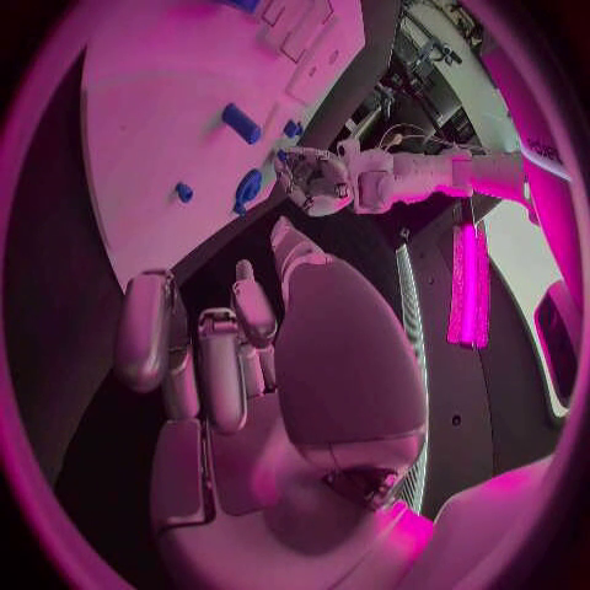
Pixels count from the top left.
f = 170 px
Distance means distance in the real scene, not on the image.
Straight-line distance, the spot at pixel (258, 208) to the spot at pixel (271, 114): 31.5 centimeters.
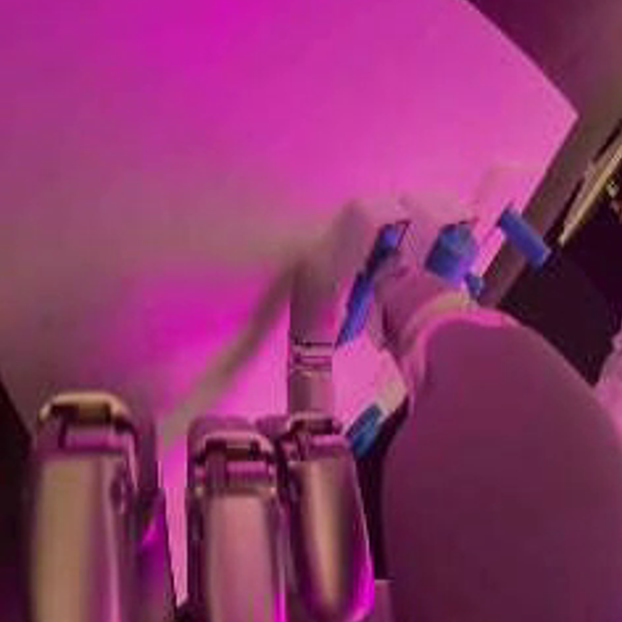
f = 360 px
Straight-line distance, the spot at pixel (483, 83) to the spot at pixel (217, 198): 11.5 centimeters.
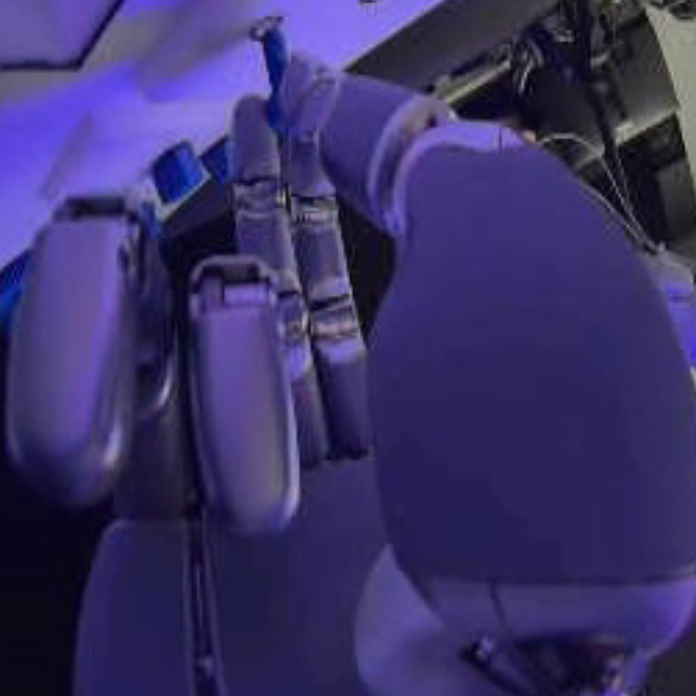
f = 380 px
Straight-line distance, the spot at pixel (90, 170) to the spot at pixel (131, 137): 2.1 centimeters.
